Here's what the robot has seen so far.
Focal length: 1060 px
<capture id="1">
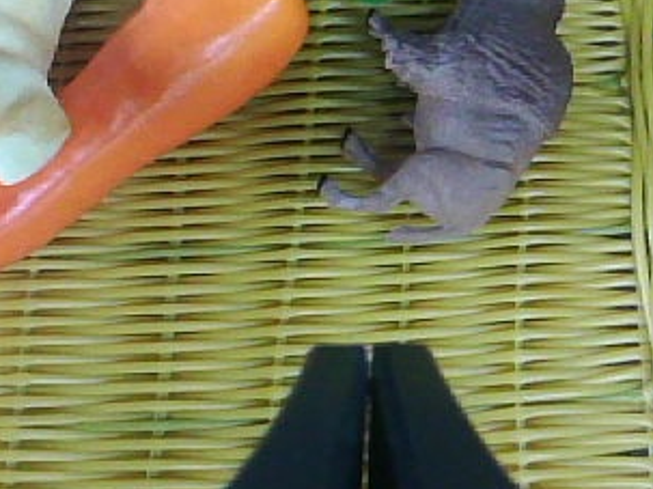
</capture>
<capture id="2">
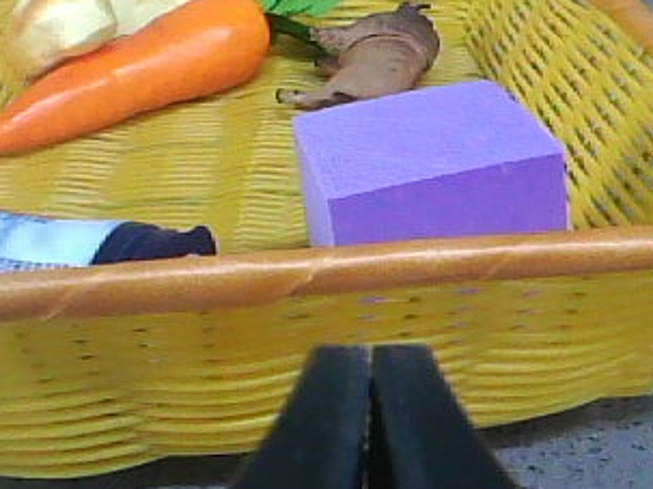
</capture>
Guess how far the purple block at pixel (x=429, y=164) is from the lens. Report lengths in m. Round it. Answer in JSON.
{"estimate_m": 0.26}
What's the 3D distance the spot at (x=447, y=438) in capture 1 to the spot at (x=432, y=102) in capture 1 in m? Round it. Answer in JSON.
{"estimate_m": 0.22}
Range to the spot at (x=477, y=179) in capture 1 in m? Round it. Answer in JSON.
{"estimate_m": 0.30}
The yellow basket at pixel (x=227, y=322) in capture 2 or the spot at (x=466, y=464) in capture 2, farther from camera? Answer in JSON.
{"estimate": "yellow basket at pixel (x=227, y=322) in capture 2"}
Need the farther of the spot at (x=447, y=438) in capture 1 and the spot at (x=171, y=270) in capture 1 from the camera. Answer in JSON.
{"estimate": "spot at (x=171, y=270) in capture 1"}
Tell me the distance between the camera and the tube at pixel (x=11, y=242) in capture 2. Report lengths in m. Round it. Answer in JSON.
{"estimate_m": 0.27}
